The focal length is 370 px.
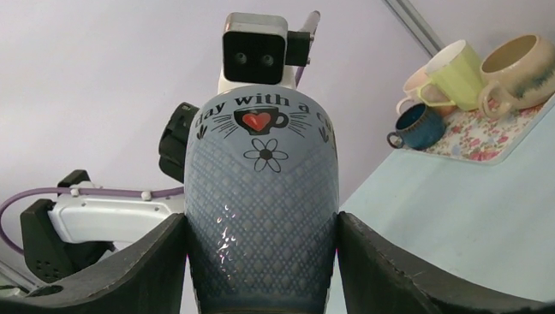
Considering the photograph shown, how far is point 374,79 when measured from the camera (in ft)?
2.888

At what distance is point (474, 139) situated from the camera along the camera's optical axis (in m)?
0.635

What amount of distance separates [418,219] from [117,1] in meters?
0.709

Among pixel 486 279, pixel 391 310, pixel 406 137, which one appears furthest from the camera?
pixel 406 137

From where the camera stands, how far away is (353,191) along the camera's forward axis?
91.0 centimetres

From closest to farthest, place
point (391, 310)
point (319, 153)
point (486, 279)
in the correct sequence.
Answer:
1. point (391, 310)
2. point (319, 153)
3. point (486, 279)

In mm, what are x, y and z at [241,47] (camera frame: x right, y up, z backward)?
(-24, 72, -248)

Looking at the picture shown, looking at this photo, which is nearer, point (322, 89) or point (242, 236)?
point (242, 236)

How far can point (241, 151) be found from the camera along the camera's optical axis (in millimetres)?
129

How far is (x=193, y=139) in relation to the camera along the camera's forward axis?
14.4 centimetres

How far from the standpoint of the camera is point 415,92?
2.449ft

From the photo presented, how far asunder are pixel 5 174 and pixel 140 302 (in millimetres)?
863

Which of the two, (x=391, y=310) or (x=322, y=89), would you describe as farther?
(x=322, y=89)

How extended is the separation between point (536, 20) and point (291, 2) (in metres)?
0.452

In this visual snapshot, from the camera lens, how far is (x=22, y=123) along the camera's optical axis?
748 millimetres

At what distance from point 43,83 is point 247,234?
0.805 m

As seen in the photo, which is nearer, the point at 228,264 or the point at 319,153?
the point at 228,264

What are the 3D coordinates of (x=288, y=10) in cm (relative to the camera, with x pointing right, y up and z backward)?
(2.2, 31.7, -81.8)

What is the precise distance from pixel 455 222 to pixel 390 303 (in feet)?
1.655

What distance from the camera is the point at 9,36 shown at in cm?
72.1

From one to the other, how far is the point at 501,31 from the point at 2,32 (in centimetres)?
95.4

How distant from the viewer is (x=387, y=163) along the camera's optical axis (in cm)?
81.3

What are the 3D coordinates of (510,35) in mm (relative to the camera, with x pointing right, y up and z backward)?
(421, 219, -690)
